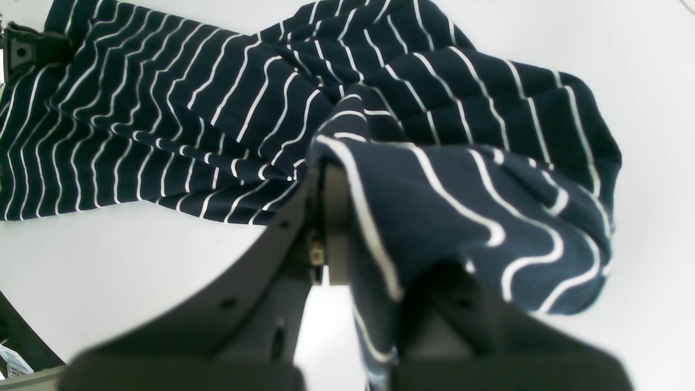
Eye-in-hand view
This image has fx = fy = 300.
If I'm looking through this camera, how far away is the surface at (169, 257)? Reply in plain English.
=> The surface at (169, 257) lies at roughly 31.7 centimeters from the camera.
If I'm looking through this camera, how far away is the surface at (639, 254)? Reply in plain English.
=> The surface at (639, 254) lies at roughly 25.3 centimeters from the camera.
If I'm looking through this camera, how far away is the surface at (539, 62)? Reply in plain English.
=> The surface at (539, 62) lies at roughly 29.5 centimeters from the camera.
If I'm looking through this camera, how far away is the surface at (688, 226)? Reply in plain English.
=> The surface at (688, 226) lies at roughly 25.1 centimeters from the camera.
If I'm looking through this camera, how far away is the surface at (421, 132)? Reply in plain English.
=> The surface at (421, 132) lies at roughly 25.0 centimeters from the camera.
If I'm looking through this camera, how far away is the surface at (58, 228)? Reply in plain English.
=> The surface at (58, 228) lies at roughly 34.3 centimeters from the camera.
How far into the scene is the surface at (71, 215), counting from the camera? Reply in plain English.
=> In this image, the depth of the surface at (71, 215) is roughly 34.4 centimeters.
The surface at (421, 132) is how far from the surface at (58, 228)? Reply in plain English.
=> Between the surface at (58, 228) and the surface at (421, 132), the distance is 42.1 centimeters.
